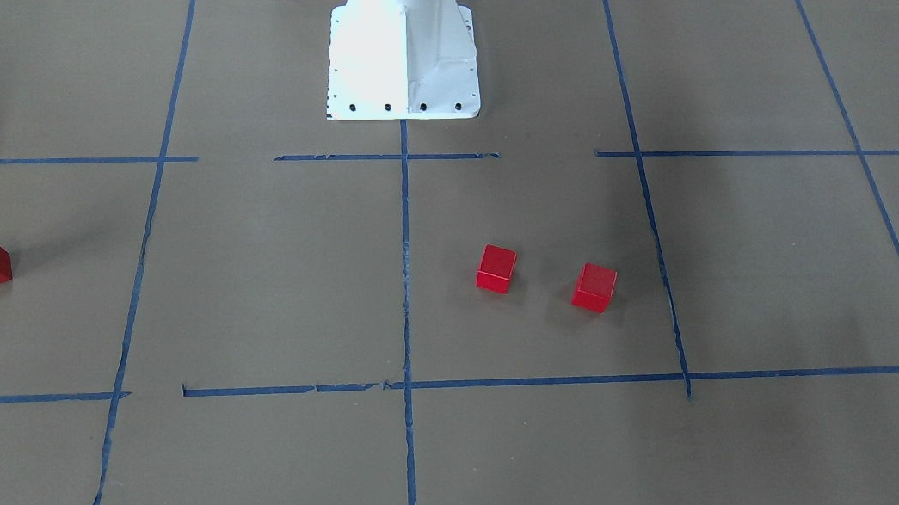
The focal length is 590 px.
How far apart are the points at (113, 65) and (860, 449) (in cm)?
134.7
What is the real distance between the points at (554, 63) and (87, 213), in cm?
84.1
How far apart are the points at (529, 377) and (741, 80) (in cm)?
73.0
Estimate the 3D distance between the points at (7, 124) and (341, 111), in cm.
54.9
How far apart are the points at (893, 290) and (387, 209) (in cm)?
80.6
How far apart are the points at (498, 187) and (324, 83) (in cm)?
37.2
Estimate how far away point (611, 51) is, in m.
1.12
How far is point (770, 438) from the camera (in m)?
0.83
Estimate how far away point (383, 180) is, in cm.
97.3
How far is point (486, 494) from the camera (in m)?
0.78
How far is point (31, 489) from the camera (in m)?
0.76
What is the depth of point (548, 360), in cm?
85.9
